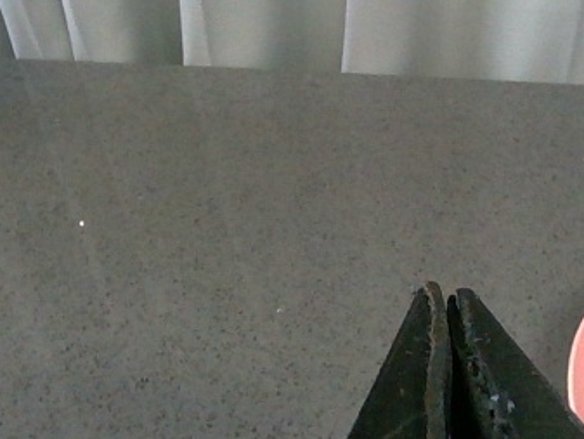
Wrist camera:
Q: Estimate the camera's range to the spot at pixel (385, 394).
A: 7.6 centimetres.
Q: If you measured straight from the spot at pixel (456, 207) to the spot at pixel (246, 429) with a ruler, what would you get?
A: 21.4 centimetres.
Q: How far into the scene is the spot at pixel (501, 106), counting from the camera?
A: 58.1 centimetres.
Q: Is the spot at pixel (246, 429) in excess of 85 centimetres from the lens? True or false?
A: False.
